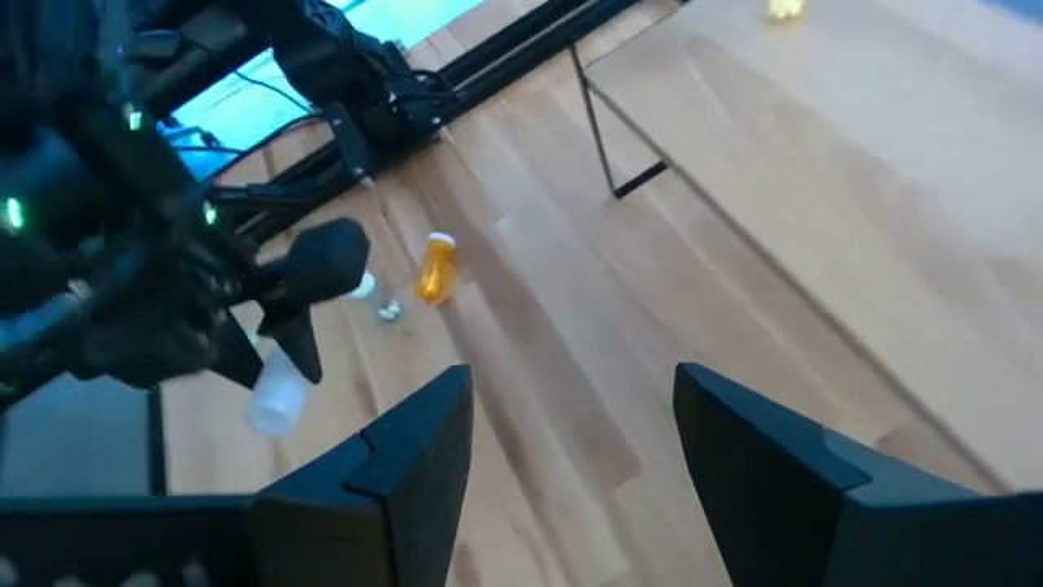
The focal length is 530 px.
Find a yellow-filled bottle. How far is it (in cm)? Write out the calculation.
Position in the image: (435, 278)
Edge pixels: (430, 302), (447, 235)
Size in pixels = √((447 − 430)² + (302 − 235)²) = 69 px
Physical size ≈ 6.7 cm
Depth = focal length × physical size / size in pixels = 530 × 6.7 / 69 = 51.5 cm
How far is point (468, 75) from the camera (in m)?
0.64
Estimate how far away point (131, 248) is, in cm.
22.5
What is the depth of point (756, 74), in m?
0.33
